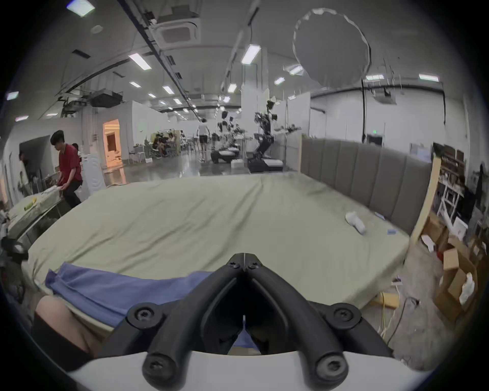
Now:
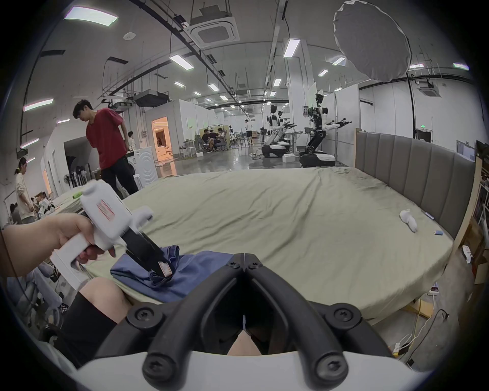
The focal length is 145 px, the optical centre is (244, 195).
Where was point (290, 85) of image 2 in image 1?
[245, 91]
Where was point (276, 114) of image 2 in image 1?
[226, 119]
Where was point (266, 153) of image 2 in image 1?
[215, 158]
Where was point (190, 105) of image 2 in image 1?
[143, 108]
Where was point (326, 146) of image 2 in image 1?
[275, 152]
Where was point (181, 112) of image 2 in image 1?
[133, 115]
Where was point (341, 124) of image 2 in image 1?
[289, 130]
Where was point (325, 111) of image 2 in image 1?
[274, 118]
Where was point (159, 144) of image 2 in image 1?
[109, 149]
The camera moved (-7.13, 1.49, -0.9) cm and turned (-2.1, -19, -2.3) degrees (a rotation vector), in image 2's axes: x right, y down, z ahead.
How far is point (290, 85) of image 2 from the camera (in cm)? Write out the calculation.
Match in image 1: (245, 91)
Lens distortion: too large to triangulate
Estimated depth ≈ 479.0 cm
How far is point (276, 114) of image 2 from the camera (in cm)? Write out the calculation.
Match in image 1: (226, 119)
Lens distortion: too large to triangulate
Estimated depth ≈ 387.7 cm
